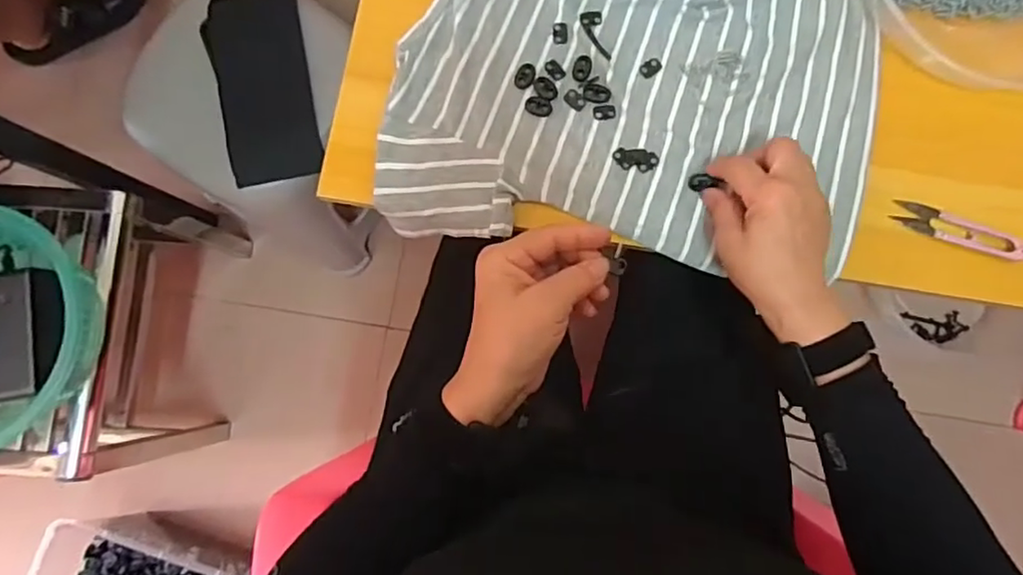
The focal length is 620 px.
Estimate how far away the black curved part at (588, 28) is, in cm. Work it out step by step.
Edges: (595, 10), (607, 61)
Actual size ≈ 4.3 cm
Size in pixels = √((607 - 595)² + (61 - 10)²) = 52 px
Depth = focal length · actual size / size in pixels = 620 · 4.3 / 52 = 51.3 cm
